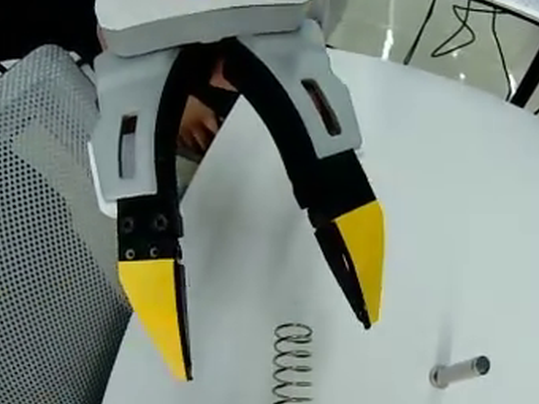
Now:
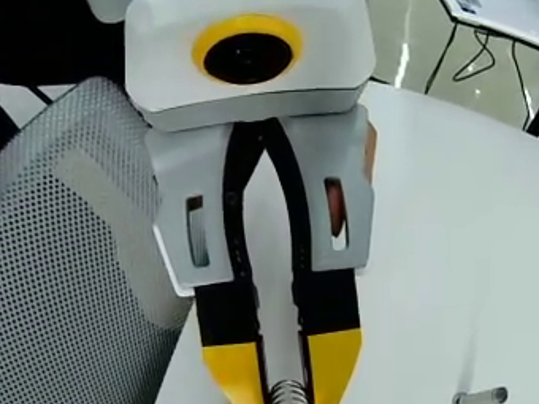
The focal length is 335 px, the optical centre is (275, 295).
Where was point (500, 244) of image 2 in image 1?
[479, 210]
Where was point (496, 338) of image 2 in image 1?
[477, 306]
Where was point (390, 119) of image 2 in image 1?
[363, 86]
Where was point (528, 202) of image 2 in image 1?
[510, 169]
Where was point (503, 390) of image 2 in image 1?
[484, 360]
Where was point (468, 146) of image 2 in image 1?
[445, 113]
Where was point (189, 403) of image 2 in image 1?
[146, 375]
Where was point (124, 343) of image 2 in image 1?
[81, 314]
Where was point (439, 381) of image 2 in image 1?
[414, 351]
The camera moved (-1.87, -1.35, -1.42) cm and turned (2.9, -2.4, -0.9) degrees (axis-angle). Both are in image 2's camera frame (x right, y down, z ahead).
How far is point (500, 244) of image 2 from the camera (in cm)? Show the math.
Same point in image 1: (479, 210)
Lens distortion: too large to triangulate
Depth ~ 28.0 cm
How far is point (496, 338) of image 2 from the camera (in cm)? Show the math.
Same point in image 1: (477, 306)
Lens distortion: too large to triangulate
Depth ~ 24.2 cm
